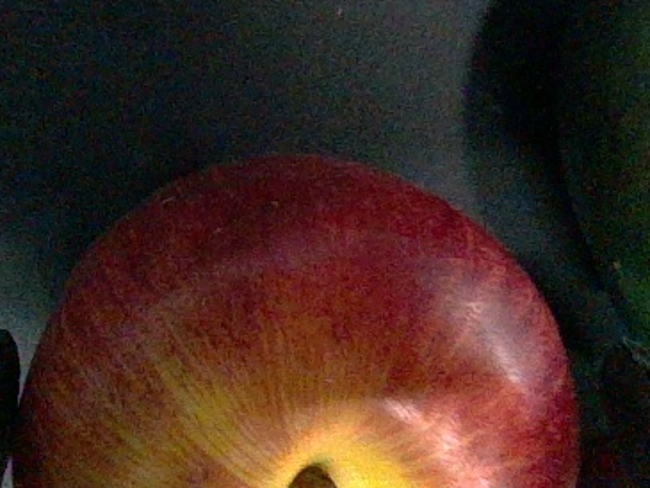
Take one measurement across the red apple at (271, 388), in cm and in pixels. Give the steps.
Physical size ≈ 6.3 cm
Opposite edges: (25, 388), (572, 388)
Size in the image = 572 − 25 = 547 px
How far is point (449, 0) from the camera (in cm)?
13.4
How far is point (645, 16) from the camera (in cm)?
11.3
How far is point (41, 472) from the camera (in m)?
0.077
